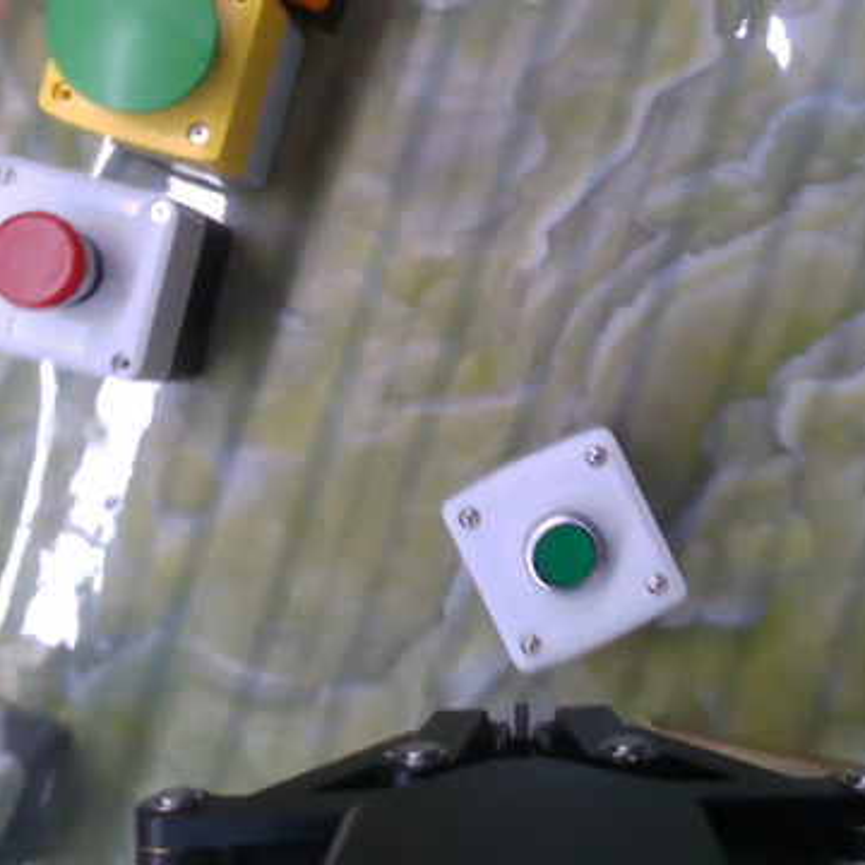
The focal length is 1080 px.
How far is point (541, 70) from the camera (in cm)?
46.3
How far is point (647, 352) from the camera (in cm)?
46.6
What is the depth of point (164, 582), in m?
0.474
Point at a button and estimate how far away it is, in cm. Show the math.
Location: (42, 260)
Opposite edges: (40, 212), (40, 308)
Apparent span = 308 - 212 = 96 px
Real span ≈ 3.3 cm
Distance from the camera = focal length · real span / apparent span = 1080 · 3.3 / 96 = 37.1 cm
